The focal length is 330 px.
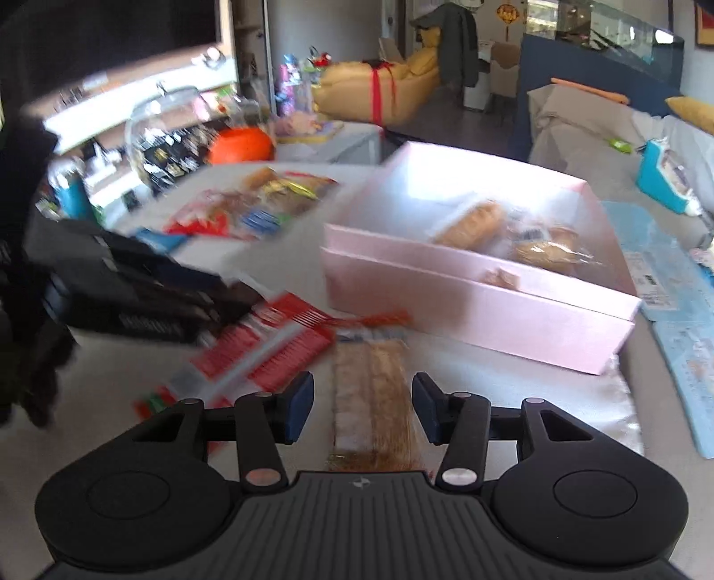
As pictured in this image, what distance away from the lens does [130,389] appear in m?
0.18

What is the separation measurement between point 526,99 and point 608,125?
482 millimetres

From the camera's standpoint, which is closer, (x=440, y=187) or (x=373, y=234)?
(x=373, y=234)

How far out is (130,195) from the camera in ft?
2.40

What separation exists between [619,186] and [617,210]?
0.19m

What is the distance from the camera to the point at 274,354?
193 mm

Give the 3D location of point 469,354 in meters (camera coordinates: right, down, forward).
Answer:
(0.067, 0.033, 0.200)

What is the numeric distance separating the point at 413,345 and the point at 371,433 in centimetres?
7.5

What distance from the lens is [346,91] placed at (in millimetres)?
1525

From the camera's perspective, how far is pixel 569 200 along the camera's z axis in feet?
0.94

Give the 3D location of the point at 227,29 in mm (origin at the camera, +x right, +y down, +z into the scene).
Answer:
(-979, -1971, 1657)

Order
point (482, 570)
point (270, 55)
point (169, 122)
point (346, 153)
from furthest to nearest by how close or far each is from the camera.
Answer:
point (270, 55), point (346, 153), point (169, 122), point (482, 570)

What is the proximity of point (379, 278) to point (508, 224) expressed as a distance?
14.2 cm

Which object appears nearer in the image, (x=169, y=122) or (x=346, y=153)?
(x=169, y=122)

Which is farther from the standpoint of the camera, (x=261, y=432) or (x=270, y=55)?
(x=270, y=55)

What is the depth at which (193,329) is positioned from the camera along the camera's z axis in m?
0.16

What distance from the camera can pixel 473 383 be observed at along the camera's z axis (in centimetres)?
18.4

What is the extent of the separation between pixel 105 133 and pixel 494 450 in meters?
2.32

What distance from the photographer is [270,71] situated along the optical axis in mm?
2282

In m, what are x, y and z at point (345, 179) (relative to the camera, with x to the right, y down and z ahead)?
(-0.021, -0.156, 0.407)

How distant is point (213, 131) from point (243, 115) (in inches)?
3.29

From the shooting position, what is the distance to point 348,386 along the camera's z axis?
0.17m

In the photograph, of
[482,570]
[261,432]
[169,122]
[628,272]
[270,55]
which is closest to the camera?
[482,570]
